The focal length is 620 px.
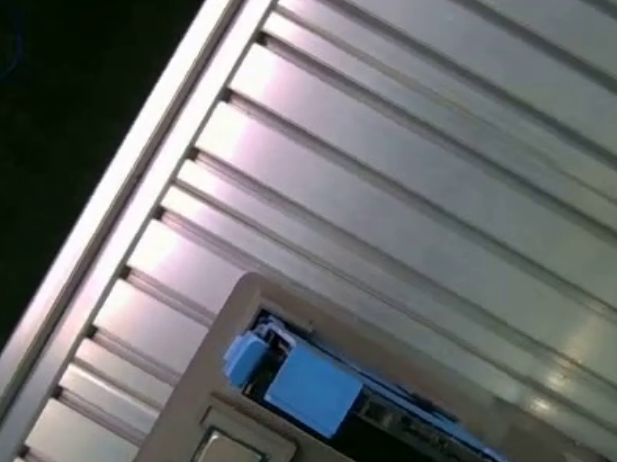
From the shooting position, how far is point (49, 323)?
0.35 meters

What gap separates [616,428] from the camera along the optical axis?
0.36 meters

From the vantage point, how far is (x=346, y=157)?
36.6cm

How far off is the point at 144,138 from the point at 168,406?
154 millimetres

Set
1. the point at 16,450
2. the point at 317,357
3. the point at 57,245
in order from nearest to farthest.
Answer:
1. the point at 317,357
2. the point at 16,450
3. the point at 57,245

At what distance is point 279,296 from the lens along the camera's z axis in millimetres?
349

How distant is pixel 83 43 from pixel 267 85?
916mm

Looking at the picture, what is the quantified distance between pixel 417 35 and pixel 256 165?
0.12 metres

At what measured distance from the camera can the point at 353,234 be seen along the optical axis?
36.2 centimetres

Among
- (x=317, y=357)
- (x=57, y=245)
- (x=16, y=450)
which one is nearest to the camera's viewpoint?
(x=317, y=357)

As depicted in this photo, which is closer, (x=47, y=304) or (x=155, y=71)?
(x=47, y=304)

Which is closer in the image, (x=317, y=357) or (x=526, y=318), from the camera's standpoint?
(x=317, y=357)

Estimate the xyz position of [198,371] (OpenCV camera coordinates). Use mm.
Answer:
(-62, 80, 343)

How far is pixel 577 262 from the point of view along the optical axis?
0.37 metres

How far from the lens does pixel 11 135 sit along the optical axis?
1132mm

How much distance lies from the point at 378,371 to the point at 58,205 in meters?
0.93

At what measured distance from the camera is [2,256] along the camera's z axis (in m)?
1.11

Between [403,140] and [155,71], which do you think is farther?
[155,71]

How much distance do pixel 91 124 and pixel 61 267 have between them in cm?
85.7

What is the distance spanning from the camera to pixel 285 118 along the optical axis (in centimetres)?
36.6

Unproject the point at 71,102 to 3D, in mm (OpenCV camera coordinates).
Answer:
(-440, -237, 1140)

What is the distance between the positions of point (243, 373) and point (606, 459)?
0.891 feet

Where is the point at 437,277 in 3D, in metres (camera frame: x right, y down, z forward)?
(0.075, 0.028, 0.362)
